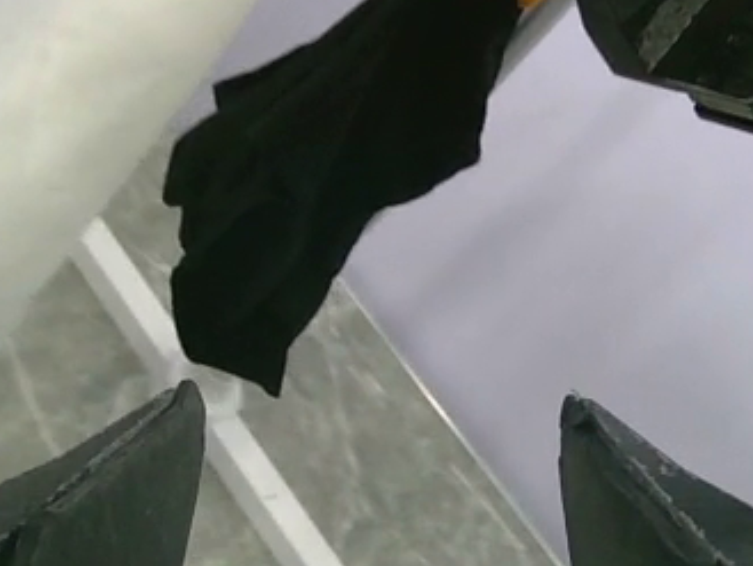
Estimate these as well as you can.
Q: How big is the sideways gap from the hand to the black garment at pixel (351, 127), and which way?
A: 0.8 inches to the left.
Q: How much farther forward along the gripper's axis is the black garment at pixel (351, 127) than the fingertips?
A: About 7.1 inches.
